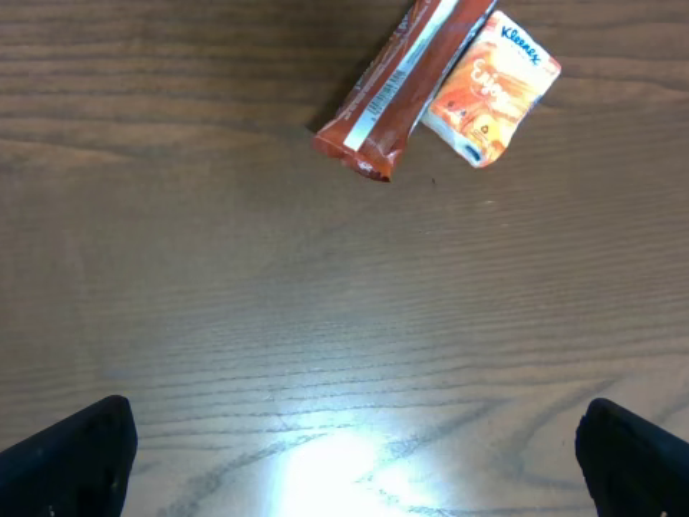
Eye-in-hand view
To bring the fingertips to the thin orange snack bar at 365,135, the gripper must move 7 millimeters to the right, 20 millimeters up and 193 millimeters forward.
